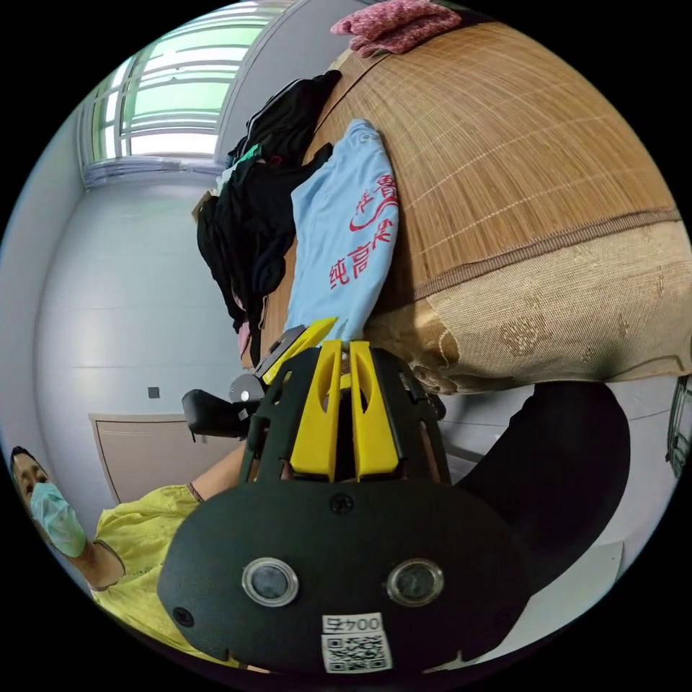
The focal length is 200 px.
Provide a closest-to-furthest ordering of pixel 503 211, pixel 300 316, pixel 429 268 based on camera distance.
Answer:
pixel 503 211
pixel 429 268
pixel 300 316

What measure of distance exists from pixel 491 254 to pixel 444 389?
0.227 metres

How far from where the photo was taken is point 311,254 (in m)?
0.476

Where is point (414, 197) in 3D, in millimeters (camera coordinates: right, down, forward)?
(100, -227, 235)

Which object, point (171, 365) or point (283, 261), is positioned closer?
point (283, 261)

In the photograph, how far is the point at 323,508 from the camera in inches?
1.74

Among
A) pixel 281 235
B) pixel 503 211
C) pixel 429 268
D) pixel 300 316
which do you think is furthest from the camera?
pixel 281 235

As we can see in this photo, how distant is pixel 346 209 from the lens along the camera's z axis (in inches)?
13.50

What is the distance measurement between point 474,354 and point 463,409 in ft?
2.689

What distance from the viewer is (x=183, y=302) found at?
6.286 feet

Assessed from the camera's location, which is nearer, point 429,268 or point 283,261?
point 429,268

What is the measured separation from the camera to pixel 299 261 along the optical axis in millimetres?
527

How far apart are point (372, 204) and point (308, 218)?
0.288 m

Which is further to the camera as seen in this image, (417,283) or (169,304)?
(169,304)

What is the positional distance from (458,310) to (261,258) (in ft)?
2.781

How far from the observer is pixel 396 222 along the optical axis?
24.7cm

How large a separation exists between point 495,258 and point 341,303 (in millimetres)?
264

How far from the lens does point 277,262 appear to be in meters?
0.748

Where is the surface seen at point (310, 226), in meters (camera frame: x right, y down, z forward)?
(-0.100, -0.336, 0.478)

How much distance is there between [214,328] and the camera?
83.45 inches

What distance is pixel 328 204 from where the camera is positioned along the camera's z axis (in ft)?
1.307

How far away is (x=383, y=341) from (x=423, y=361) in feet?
0.220

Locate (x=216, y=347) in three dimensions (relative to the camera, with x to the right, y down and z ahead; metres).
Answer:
(-1.577, -0.046, 2.117)
